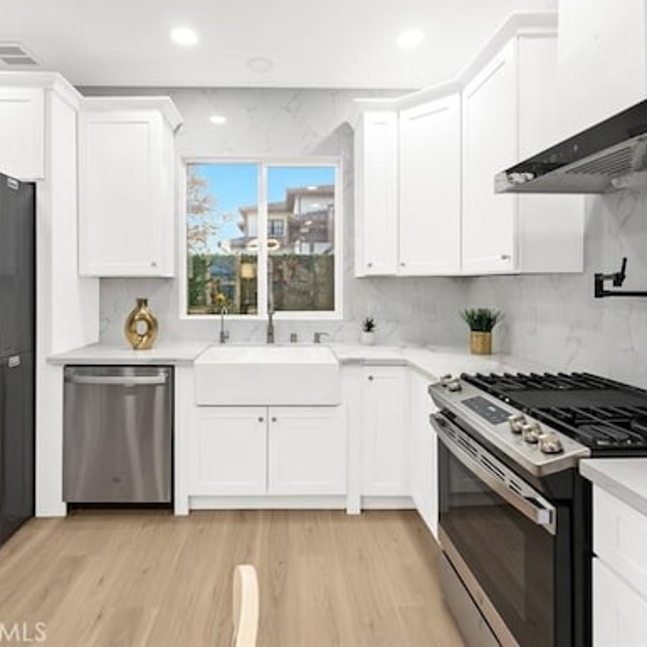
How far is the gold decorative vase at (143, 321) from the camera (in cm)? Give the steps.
Edge pixels: (141, 297), (141, 350)
Real size ≈ 34.5 cm
Size in pixels = 350 − 297 = 53 px
Focal length ≈ 510 px
Depth = focal length × real size / size in pixels = 510 × 34.5 / 53 = 332.0 cm
